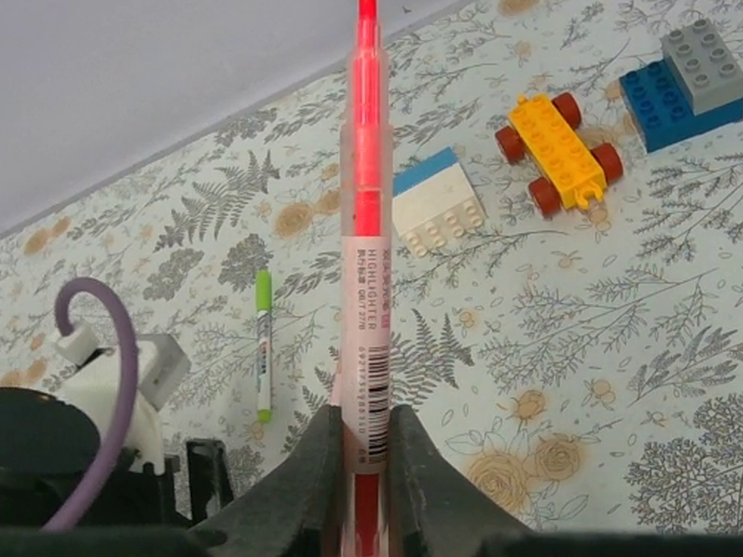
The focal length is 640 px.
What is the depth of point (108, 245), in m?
0.703
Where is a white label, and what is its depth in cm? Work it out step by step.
Location: (365, 251)
Edge pixels: (365, 237), (365, 472)
Size in the image = 472 - 237 = 235 px
Physical size ≈ 4.7 cm
Depth = focal length · physical size / size in the image = 640 · 4.7 / 235 = 12.8 cm
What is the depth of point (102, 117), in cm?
72.2
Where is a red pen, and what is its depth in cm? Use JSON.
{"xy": [365, 135], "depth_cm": 12.0}
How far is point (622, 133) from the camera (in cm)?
47.2
